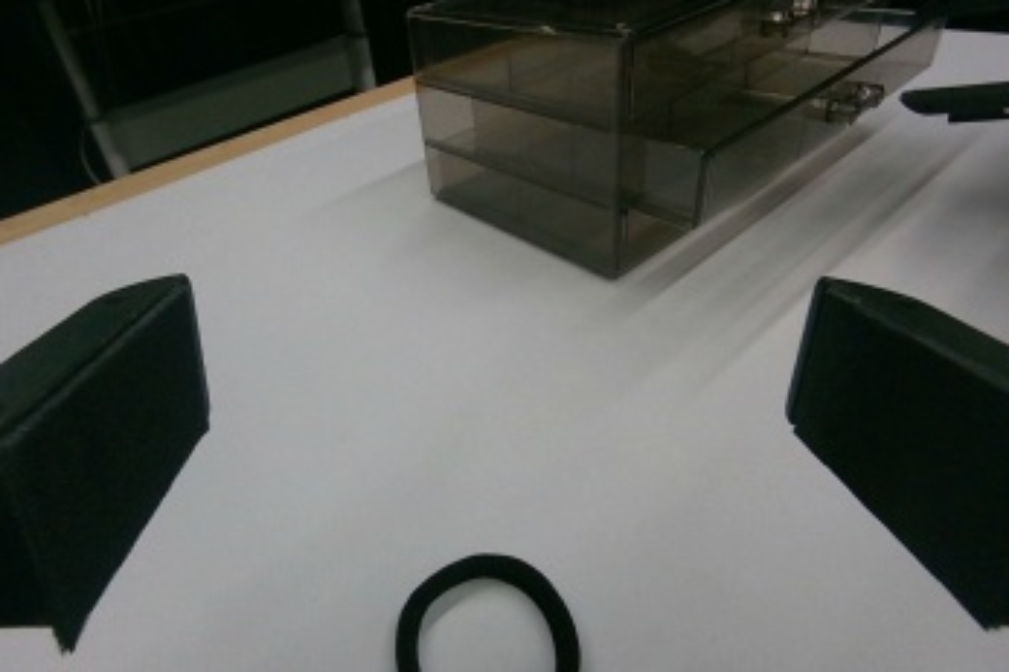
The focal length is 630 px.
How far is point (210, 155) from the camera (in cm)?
48.6
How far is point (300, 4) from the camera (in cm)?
204.3
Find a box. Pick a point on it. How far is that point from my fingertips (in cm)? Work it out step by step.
Where the fingertips would meet: pixel (481, 295), depth ≈ 10.8 cm
Box: pixel (626, 94), depth ≈ 23.8 cm
Forward = object depth - fingertip depth = 23.8 - 10.8 = 13.0 cm
Right of the fingertips ≈ 6.1 cm
Down from the fingertips ≈ -8.2 cm
Total distance = sqrt(forward^2 + right^2 + down^2) = sqrt(13.0^2 + 6.1^2 + (-8.2)^2) = 16.5 cm
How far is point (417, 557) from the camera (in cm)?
18.8
